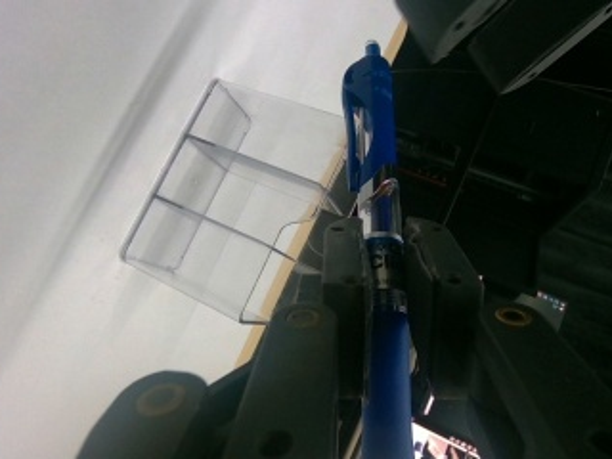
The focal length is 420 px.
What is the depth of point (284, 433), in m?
0.049
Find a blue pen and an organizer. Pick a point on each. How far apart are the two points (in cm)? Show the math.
Blue pen: at (368, 79), depth ≈ 11.6 cm
Organizer: at (240, 197), depth ≈ 23.2 cm
Difference in the image plane ≈ 7.0 cm
Depth difference = 23.2 - 11.6 = 11.6 cm
Total distance = sqrt(difference in the image plane^2 + depth difference^2) = sqrt(7.0^2 + 11.6^2) = 13.5 cm
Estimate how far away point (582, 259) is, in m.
2.394
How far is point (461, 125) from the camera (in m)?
2.102
